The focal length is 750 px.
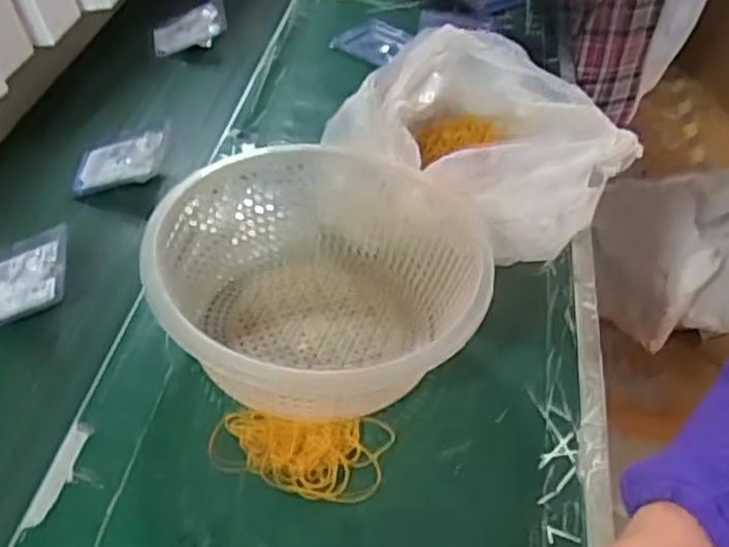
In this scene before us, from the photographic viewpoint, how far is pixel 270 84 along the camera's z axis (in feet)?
3.148

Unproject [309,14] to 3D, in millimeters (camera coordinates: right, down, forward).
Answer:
(-83, -387, 1126)

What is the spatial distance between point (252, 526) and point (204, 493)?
0.047 m

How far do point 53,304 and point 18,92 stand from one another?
0.299 meters

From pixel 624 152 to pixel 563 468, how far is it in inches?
12.90

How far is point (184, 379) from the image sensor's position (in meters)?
0.617

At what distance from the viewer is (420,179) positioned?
703 mm

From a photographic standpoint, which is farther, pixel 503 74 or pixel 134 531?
pixel 503 74

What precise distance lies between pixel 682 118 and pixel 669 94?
0.157 metres

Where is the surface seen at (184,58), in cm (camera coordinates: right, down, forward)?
(-24.4, -29.1, 101.8)

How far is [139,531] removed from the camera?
538 millimetres

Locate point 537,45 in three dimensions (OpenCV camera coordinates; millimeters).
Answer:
(266, -350, 1156)

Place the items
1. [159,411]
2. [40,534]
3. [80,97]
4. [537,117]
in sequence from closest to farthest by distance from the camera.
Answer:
[40,534], [159,411], [537,117], [80,97]

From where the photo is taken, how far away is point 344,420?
1.963 feet

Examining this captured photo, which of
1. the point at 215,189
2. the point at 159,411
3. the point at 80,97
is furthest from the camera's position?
the point at 80,97

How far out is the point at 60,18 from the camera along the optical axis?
2.887 ft

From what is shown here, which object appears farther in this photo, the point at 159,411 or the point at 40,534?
the point at 159,411

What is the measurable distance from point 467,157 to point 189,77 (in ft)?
1.618

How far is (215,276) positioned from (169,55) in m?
0.448

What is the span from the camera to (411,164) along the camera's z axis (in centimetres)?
70.7

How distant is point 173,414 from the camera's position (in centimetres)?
59.3

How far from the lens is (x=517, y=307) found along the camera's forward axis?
71.9 centimetres

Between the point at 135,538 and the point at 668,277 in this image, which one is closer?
the point at 135,538
